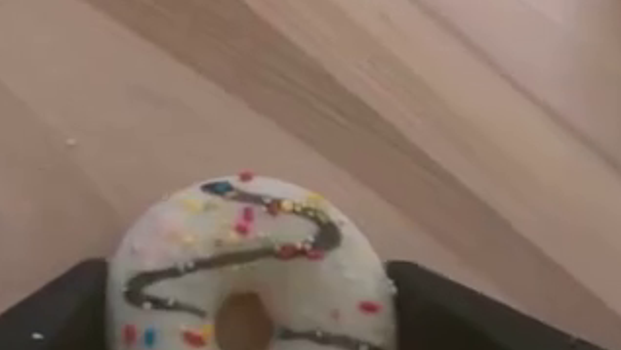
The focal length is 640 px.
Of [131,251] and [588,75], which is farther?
[588,75]

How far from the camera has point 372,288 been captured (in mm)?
102

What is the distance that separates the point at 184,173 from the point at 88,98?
23 millimetres

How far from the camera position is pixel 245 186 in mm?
101

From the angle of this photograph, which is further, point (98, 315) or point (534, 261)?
point (534, 261)

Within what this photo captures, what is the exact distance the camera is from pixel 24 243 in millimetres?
106

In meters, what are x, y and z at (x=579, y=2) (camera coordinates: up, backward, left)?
(0.039, -0.157, -0.060)

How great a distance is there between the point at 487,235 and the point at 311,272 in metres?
0.05

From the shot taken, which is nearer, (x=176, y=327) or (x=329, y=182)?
(x=176, y=327)

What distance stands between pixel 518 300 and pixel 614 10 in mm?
73

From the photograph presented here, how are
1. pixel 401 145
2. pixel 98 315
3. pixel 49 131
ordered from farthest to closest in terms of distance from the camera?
pixel 401 145 > pixel 49 131 > pixel 98 315

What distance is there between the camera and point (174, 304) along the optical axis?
94 mm

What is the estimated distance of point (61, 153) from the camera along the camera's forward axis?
0.11m

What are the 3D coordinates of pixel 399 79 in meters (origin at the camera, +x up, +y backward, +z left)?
(0.020, -0.138, -0.018)

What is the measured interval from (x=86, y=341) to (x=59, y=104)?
50 mm

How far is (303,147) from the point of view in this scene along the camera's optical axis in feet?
0.42

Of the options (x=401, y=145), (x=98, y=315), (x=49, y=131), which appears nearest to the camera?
(x=98, y=315)

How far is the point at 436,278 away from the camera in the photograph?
0.337ft

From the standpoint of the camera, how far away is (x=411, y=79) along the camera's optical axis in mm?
139

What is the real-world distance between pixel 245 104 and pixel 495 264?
0.06m

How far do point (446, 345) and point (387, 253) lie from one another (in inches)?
1.45

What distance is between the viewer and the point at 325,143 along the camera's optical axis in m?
0.13

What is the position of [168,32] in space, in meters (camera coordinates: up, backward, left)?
(0.029, -0.125, 0.028)
